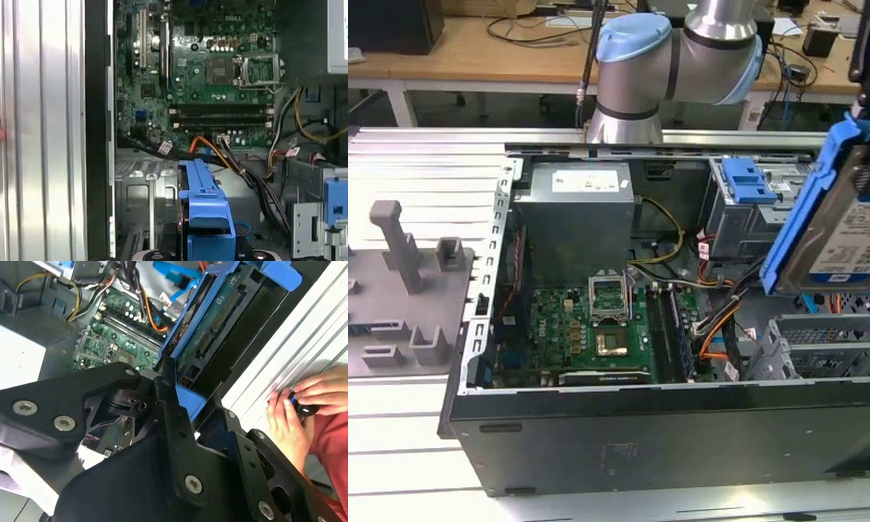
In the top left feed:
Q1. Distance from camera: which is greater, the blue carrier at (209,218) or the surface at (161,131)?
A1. the surface at (161,131)

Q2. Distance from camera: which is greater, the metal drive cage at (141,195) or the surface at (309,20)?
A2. the metal drive cage at (141,195)

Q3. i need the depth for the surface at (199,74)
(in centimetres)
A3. 44.9 centimetres

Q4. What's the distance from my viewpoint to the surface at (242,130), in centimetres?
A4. 44.8 centimetres

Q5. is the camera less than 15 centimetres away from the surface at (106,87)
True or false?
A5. false

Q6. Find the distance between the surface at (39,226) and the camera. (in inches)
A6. 18.3 inches

